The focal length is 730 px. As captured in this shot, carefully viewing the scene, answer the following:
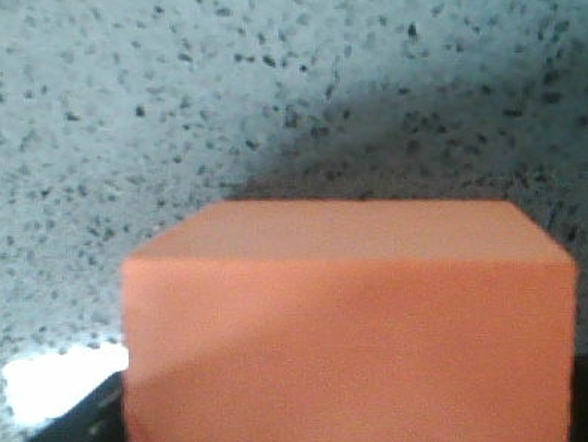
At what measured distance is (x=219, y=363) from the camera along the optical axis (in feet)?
0.34

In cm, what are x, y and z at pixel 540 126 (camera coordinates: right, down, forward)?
(5.1, -2.0, 15.0)

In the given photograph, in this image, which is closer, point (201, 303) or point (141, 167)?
point (201, 303)

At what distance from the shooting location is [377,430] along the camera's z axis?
10.0 cm

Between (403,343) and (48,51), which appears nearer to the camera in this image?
(403,343)

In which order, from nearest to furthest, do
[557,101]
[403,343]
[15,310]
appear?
1. [403,343]
2. [557,101]
3. [15,310]

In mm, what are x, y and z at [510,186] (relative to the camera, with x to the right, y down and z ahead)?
(46, -7, 152)

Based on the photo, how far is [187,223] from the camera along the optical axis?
0.430ft

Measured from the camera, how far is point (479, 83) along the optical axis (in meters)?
0.15

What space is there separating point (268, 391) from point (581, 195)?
0.279ft

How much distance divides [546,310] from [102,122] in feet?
0.34

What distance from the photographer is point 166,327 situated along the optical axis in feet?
0.34

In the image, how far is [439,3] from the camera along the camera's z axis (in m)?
0.15

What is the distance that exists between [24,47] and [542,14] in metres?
0.11

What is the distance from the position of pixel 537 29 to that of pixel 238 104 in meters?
0.06

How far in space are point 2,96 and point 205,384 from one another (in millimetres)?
93

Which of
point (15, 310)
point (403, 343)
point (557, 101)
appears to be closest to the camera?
point (403, 343)

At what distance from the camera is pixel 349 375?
0.10 m

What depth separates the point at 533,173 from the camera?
0.15m

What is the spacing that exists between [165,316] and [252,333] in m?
0.01

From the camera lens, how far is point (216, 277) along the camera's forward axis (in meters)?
0.10

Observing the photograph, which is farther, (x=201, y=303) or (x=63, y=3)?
(x=63, y=3)

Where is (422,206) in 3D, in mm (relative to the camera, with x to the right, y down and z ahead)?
(26, -3, 148)
